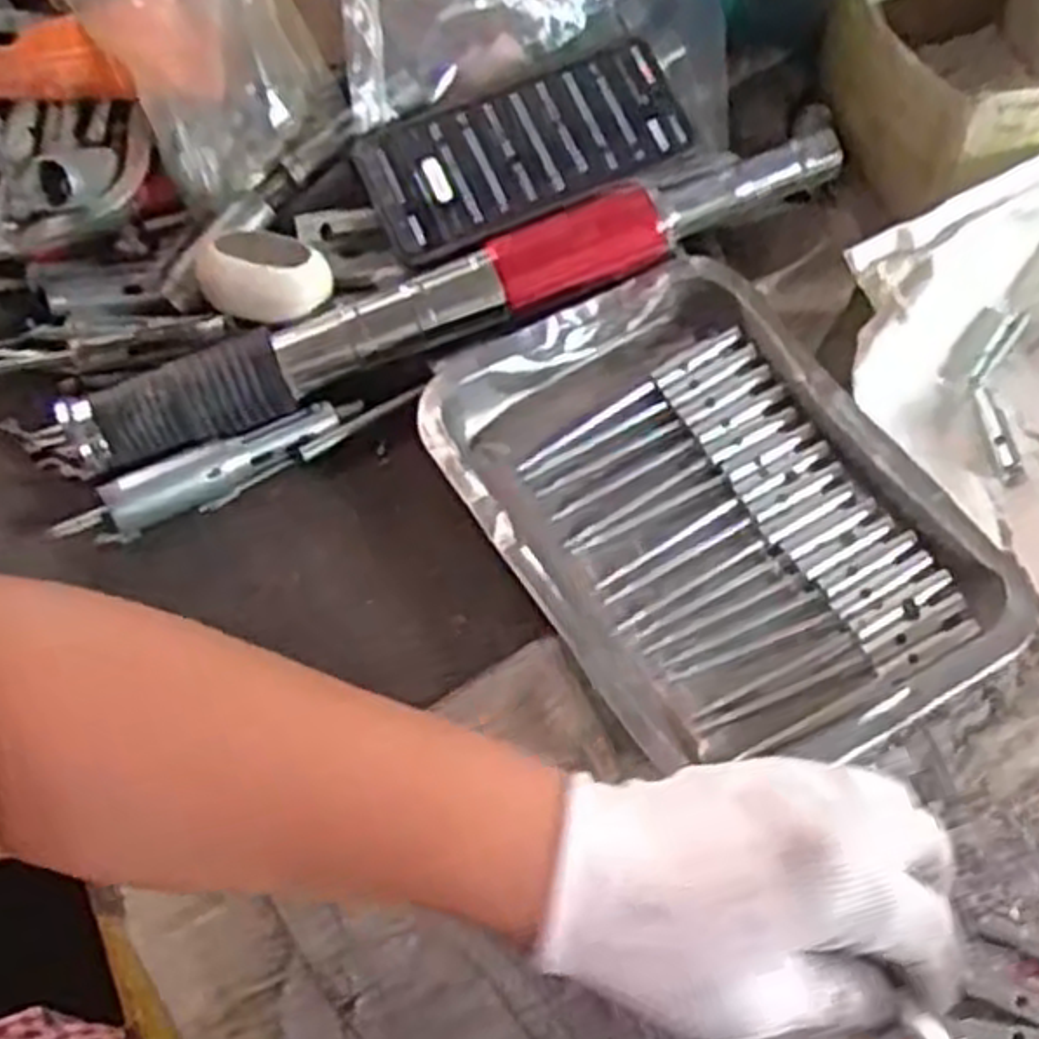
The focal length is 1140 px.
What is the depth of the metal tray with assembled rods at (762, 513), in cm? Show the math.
Opposite edges: (565, 307), (879, 753)
True size ≈ 24.5 cm
Size in the image = √((879 - 565)² + (753 - 307)²) = 545 px
Depth = focal length × true size / size in the image = 1140 × 24.5 / 545 = 51.2 cm
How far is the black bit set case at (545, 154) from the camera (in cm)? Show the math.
Opposite edges: (374, 209), (669, 83)
True size ≈ 15.8 cm
Size in the image = √((669 - 374)² + (209 - 83)²) = 321 px
Depth = focal length × true size / size in the image = 1140 × 15.8 / 321 = 56.1 cm
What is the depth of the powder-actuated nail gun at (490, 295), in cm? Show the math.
Opposite edges: (55, 458), (841, 146)
True size ≈ 40.5 cm
Size in the image = √((841 - 55)² + (458 - 146)²) = 846 px
Depth = focal length × true size / size in the image = 1140 × 40.5 / 846 = 54.6 cm
